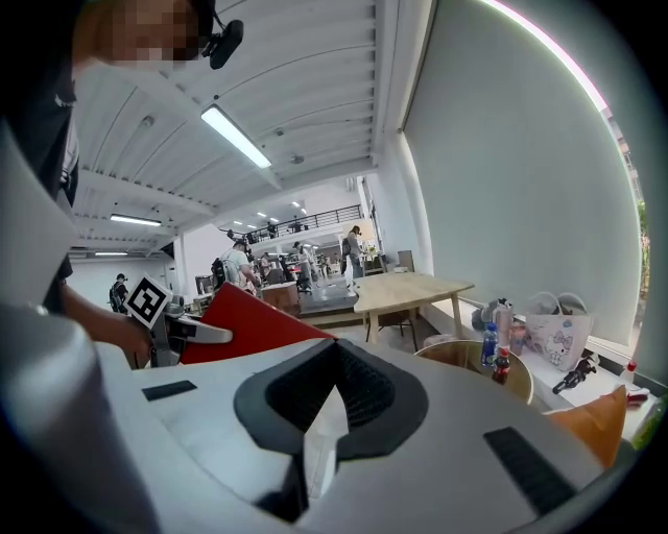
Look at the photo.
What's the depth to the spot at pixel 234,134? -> 122.7 centimetres
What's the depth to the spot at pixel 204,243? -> 387.8 centimetres
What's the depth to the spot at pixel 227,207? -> 322.6 centimetres
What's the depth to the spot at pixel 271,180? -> 266.6 centimetres
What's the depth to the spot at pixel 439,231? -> 146.3 centimetres
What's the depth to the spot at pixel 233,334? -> 21.6 centimetres
